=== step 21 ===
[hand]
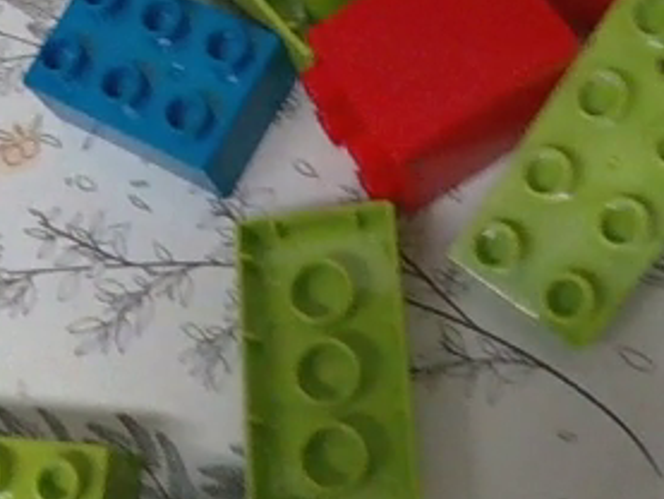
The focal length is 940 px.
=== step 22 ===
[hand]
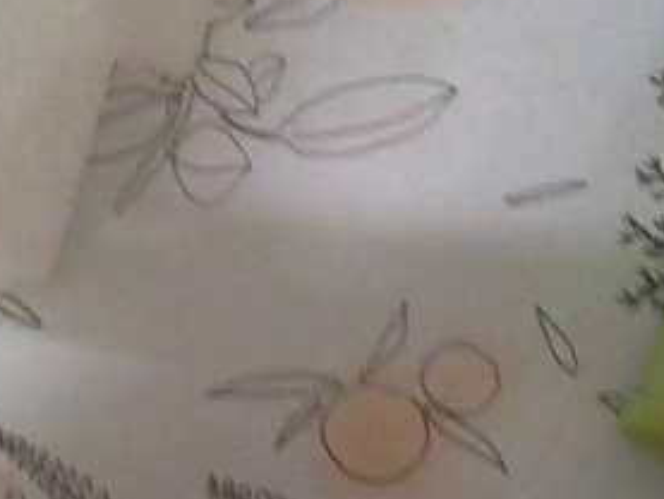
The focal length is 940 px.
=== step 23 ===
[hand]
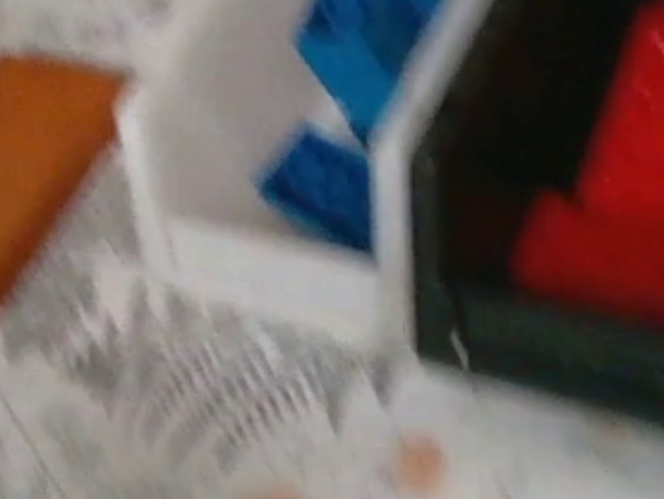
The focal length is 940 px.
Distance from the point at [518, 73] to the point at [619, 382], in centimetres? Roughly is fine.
9 centimetres
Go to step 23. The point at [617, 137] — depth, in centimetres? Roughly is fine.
26 centimetres
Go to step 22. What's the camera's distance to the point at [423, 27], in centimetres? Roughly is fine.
11 centimetres
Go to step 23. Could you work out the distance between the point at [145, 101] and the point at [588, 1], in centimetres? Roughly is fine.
15 centimetres
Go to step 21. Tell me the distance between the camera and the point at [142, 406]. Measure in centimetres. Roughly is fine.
19 centimetres
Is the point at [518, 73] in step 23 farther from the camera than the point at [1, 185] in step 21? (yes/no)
yes
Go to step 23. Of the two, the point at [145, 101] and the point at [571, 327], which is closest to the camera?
the point at [571, 327]
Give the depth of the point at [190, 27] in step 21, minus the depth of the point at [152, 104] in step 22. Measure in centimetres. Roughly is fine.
8 centimetres
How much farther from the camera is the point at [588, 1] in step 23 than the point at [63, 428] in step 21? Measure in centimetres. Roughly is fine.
10 centimetres
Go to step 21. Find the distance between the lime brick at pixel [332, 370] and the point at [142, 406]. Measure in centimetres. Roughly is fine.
4 centimetres
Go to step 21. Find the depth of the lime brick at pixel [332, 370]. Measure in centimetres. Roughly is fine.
18 centimetres
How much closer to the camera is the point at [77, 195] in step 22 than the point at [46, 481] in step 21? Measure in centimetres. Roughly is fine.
6 centimetres
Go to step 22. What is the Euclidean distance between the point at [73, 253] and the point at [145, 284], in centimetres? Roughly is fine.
1 centimetre
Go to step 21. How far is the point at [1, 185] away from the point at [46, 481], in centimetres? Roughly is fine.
8 centimetres
